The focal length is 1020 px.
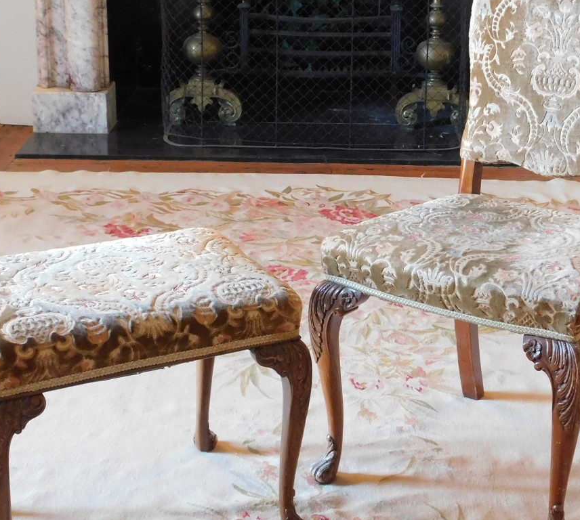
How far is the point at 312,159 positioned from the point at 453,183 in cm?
52

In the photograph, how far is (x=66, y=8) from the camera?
12.0 ft

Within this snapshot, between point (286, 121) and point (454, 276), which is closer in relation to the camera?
point (454, 276)

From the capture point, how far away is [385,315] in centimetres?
233

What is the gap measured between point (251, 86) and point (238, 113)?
10.0 inches

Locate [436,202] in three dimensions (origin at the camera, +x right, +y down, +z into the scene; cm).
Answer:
(25, -10, 176)

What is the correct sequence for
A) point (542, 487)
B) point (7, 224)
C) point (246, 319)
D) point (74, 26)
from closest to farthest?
point (246, 319), point (542, 487), point (7, 224), point (74, 26)

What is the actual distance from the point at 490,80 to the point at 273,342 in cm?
65

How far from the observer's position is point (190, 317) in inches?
52.7

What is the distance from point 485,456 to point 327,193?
1.52m

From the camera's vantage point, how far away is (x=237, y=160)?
353 cm

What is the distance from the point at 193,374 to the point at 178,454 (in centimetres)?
31

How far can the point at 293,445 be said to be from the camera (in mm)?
1467

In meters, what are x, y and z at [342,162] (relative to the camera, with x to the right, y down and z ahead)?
(0.18, -0.34, 3.52)

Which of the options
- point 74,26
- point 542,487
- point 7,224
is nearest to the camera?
point 542,487

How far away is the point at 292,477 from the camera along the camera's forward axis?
1494 millimetres

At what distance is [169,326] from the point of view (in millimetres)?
1328

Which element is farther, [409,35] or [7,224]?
[409,35]

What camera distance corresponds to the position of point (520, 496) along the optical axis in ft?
5.39

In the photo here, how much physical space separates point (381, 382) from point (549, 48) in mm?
735

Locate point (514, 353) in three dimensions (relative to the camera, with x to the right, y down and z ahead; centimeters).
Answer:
(48, 20, 215)

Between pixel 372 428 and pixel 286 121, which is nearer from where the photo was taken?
pixel 372 428

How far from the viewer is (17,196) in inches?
122
